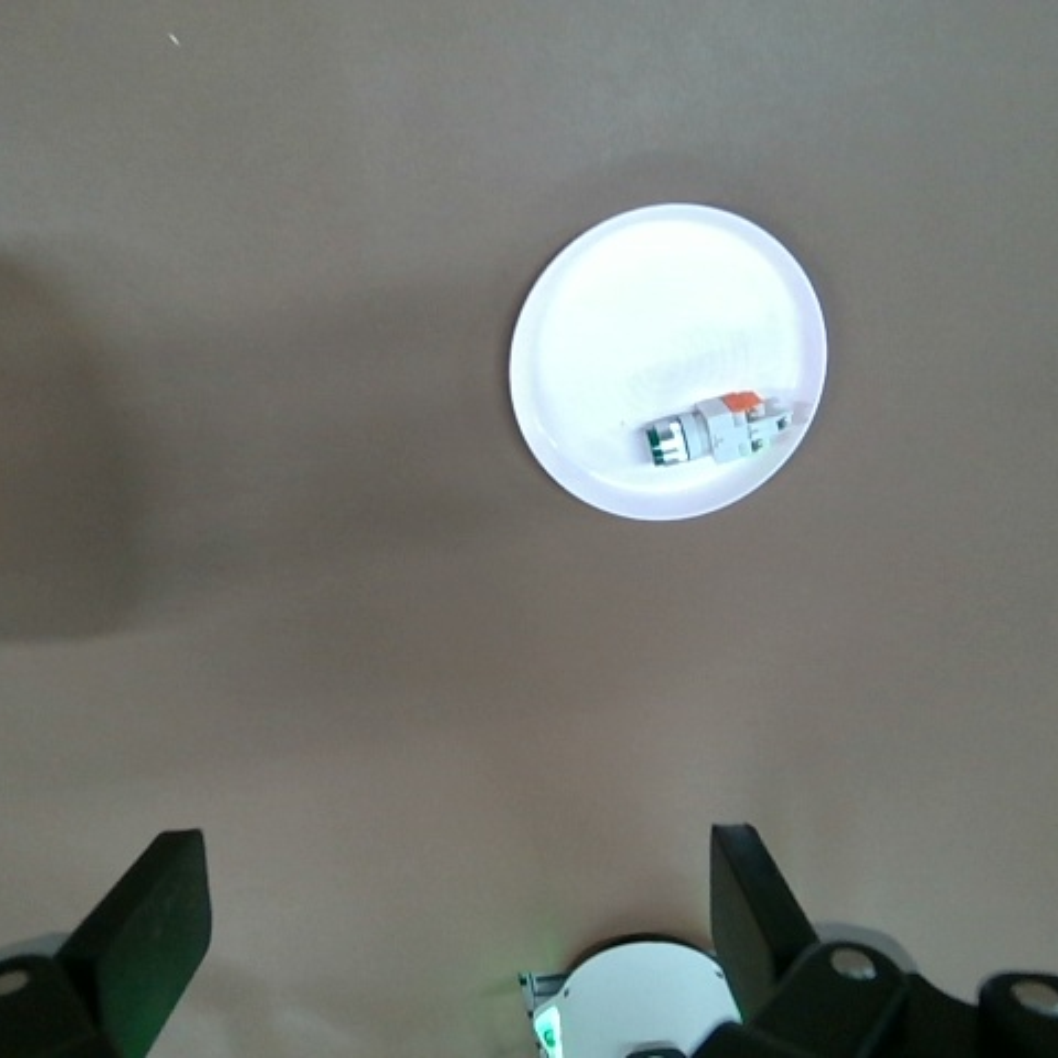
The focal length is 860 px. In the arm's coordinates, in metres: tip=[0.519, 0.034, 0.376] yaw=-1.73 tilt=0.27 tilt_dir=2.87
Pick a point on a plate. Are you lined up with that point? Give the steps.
Plate: at (675, 307)
Where the gripper would land: (508, 397)
Gap right in the image ≈ 0.098 m
Gap up in the image ≈ 0.052 m
Image right, in the arm's axes = (cos(yaw), sin(yaw)) = (cos(-1.73), sin(-1.73)) = (-0.159, -0.987)
Image up, in the arm's axes = (-sin(yaw), cos(yaw)) = (0.987, -0.159)
Move = gap right × image right + gap up × image up = 0.098 × (-0.159, -0.987) + 0.052 × (0.987, -0.159) = (0.036, -0.105) m
Target = tip + move = (0.519, 0.034) + (0.036, -0.105) = (0.555, -0.071) m
Length of the move = √(0.036² + (-0.105)²) = 0.111 m
Lined up (within 0.02 m)? 0.111 ≥ 0.02, so no
